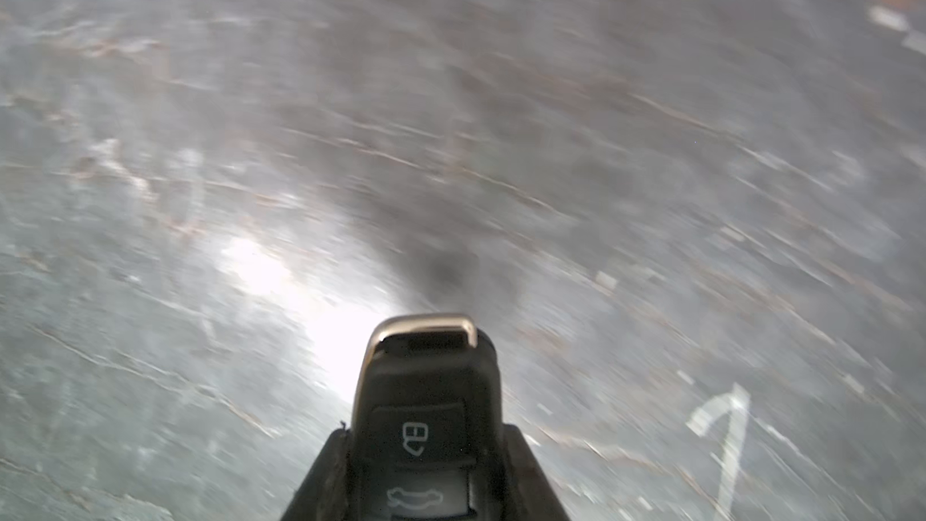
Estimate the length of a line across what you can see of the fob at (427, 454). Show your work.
True size ≈ 3.2 cm
Opposite edges: (350, 454), (501, 454)
Size in pixels = 501 - 350 = 151 px
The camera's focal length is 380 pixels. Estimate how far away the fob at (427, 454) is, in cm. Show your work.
Distance from the camera = focal length * true size / size in pixels = 380 * 3.2 / 151 = 8.1 cm
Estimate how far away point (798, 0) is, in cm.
11.6
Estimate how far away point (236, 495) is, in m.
0.158
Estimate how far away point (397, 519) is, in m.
0.080
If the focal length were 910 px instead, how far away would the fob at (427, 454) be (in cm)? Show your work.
Distance from the camera = focal length * true size / size in pixels = 910 * 3.2 / 151 = 19.3 cm
